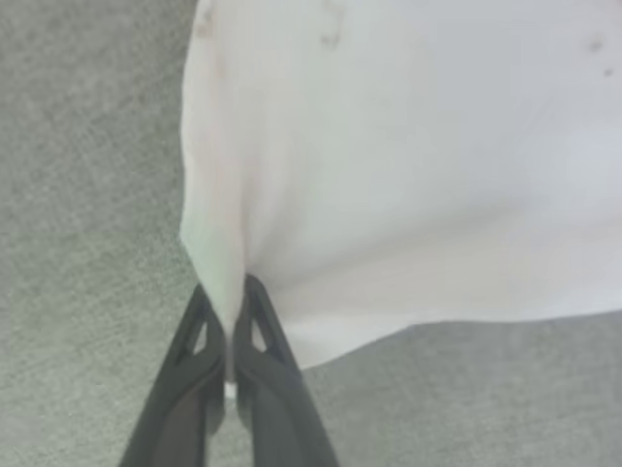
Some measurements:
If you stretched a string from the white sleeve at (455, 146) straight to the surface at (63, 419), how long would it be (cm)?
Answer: 13.1 cm
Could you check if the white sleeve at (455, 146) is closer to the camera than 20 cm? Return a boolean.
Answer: true
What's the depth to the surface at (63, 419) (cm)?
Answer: 13.0 cm
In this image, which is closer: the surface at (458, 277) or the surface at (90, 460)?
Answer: the surface at (458, 277)
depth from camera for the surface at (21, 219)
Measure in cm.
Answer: 11.0 cm
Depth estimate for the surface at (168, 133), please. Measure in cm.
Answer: 10.3 cm
